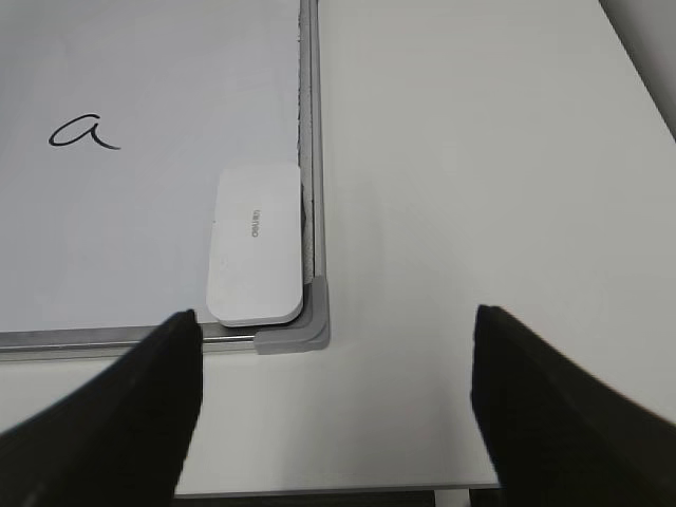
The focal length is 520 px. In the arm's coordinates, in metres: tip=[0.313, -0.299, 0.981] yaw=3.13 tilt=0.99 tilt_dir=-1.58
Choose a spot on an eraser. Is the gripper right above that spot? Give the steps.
Eraser: at (257, 242)
Spot straight below the gripper: (335, 472)
Gap right in the image ~ -0.051 m
Gap up in the image ~ 0.141 m
Image right, in the arm's axes = (cos(yaw), sin(yaw)) = (cos(3.13), sin(3.13)) = (-1.000, 0.012)
Image up, in the arm's axes = (-sin(yaw), cos(yaw)) = (-0.012, -1.000)
Move = gap right * image right + gap up * image up = -0.051 * (-1.000, 0.012) + 0.141 * (-0.012, -1.000) = (0.049, -0.142) m
Target = tip + move = (0.313, -0.299) + (0.049, -0.142) = (0.362, -0.441) m
Length of the move = sqrt(0.049**2 + (-0.142)**2) = 0.150 m
Lined up (within 0.02 m)? 0.150 >= 0.02, so no
